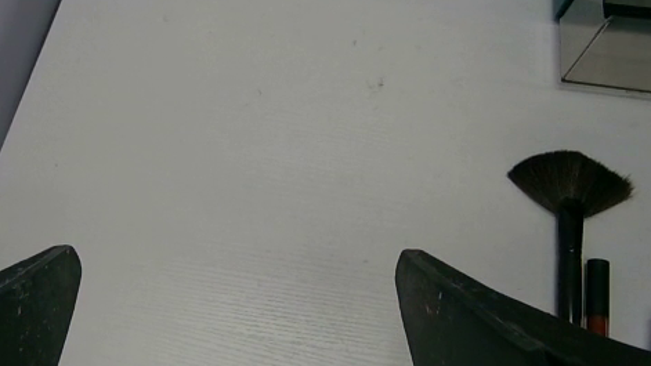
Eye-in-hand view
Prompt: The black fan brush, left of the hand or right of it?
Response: right

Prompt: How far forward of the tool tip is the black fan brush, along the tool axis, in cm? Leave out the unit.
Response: 16.9

